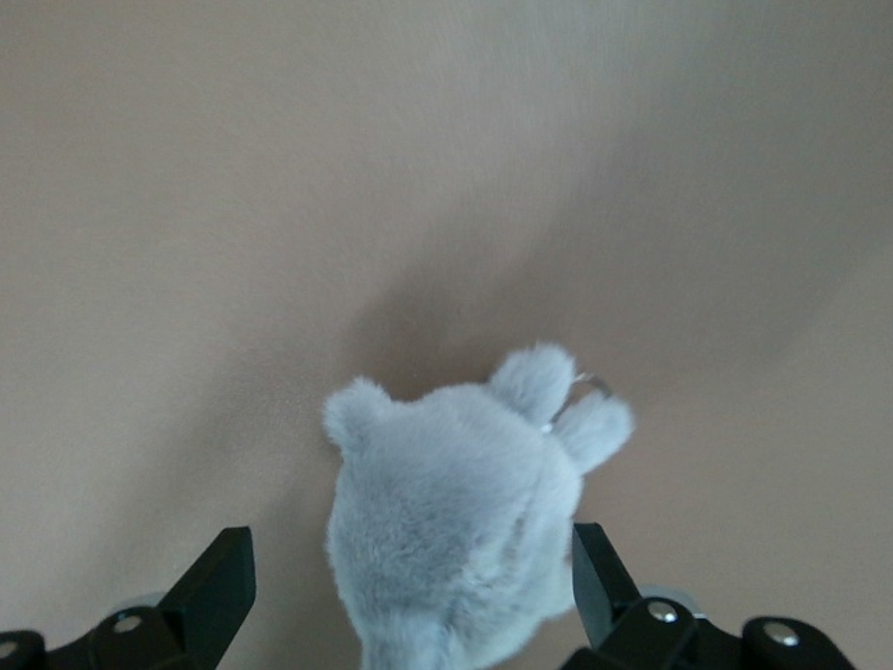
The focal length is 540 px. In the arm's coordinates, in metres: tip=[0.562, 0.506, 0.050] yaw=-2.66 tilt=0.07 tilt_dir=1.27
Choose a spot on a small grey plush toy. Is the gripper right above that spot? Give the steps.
Small grey plush toy: pixel (461, 480)
Going straight down, the gripper lands at: (414, 533)
Error right in the image ≈ 0.014 m
Error up in the image ≈ 0.019 m
Image right, in the arm's axes = (cos(yaw), sin(yaw)) = (cos(-2.66), sin(-2.66)) = (-0.886, -0.463)
Image up, in the arm's axes = (-sin(yaw), cos(yaw)) = (0.463, -0.886)
Move = error right × image right + error up × image up = 0.014 × (-0.886, -0.463) + 0.019 × (0.463, -0.886) = (-0.004, -0.023) m
Target = tip + move = (0.562, 0.506) + (-0.004, -0.023) = (0.558, 0.483) m
Distance to move = √((-0.004)² + (-0.023)²) = 0.023 m
Lined up (within 0.02 m)? 0.023 ≥ 0.02, so no
